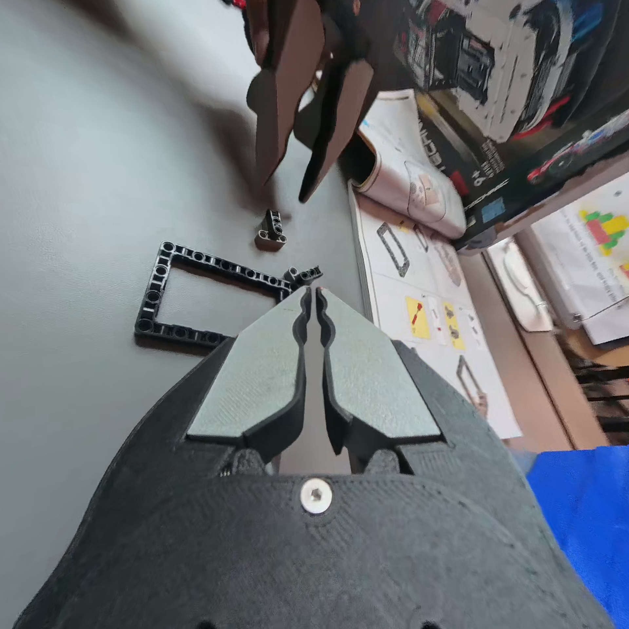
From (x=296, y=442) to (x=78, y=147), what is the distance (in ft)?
0.68

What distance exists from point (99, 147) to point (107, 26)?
11.3 centimetres

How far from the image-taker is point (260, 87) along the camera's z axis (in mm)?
162

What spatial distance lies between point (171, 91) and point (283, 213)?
11.9 cm

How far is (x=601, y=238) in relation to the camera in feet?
1.17

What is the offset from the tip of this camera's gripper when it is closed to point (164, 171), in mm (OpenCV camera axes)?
(-97, -79, 19)

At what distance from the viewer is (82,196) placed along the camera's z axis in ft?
0.46

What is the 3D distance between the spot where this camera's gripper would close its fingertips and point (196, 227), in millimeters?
88

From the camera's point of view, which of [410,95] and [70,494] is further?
[410,95]

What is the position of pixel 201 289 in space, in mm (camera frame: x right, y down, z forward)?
(-67, -15, 158)

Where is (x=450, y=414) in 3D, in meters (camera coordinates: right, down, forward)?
(0.036, 0.026, 0.070)

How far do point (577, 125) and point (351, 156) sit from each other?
0.800 feet

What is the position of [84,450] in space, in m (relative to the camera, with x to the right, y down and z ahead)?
(-0.093, 0.055, 0.107)

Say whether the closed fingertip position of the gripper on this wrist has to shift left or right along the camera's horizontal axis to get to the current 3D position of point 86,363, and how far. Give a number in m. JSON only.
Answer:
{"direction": "left", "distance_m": 0.100}

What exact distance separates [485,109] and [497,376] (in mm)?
347

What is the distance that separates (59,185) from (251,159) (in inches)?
5.20

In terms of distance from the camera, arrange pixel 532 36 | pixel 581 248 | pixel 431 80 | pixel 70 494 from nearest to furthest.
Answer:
pixel 70 494 → pixel 532 36 → pixel 581 248 → pixel 431 80

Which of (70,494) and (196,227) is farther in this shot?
(196,227)

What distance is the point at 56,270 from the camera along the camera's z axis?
0.12 m

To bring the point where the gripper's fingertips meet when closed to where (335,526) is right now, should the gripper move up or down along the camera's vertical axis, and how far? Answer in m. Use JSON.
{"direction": "down", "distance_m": 0.051}

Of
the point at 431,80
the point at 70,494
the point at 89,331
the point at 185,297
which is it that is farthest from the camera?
the point at 431,80

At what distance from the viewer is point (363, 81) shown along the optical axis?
18.9cm

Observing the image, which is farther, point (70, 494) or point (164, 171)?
point (164, 171)

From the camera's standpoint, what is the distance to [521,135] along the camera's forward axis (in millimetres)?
325

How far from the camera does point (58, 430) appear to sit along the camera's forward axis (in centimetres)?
10.5

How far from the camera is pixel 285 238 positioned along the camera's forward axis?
0.20 m

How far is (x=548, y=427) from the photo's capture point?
1.159 ft
